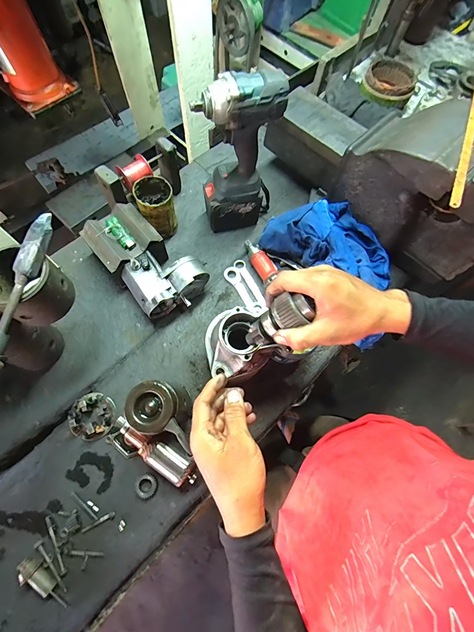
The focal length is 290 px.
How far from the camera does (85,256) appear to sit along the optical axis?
63.5 cm

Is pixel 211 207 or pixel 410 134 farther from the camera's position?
pixel 211 207

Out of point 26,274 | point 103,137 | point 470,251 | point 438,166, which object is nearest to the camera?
point 26,274

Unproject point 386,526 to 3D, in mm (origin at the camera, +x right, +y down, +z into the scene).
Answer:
(128, 181, 248)

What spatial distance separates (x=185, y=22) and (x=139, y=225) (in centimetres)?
46.0

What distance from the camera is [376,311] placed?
30.0 cm

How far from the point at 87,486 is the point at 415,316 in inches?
22.25

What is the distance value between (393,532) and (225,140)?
1.856 ft

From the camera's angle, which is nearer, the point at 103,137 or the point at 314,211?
the point at 314,211

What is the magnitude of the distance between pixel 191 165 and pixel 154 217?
0.809 ft

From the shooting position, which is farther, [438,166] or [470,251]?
[470,251]

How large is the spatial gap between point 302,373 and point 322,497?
25.3 centimetres

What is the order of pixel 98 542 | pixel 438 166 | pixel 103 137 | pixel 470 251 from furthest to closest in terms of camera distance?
pixel 103 137 → pixel 470 251 → pixel 98 542 → pixel 438 166

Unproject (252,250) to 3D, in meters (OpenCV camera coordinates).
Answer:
(0.034, -0.144, 0.640)

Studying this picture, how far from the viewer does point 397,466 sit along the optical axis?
32.1 cm

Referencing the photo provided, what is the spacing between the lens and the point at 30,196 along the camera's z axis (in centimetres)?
167.2

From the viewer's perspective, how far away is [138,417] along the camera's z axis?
17.05 inches

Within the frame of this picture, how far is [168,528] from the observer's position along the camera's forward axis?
483 millimetres

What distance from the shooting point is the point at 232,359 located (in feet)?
1.44

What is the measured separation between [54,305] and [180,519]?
0.41m

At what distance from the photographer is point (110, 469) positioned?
509 millimetres

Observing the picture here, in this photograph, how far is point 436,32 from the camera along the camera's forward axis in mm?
955

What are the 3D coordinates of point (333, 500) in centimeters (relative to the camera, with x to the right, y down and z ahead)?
(10.9, 20.8, 32.7)
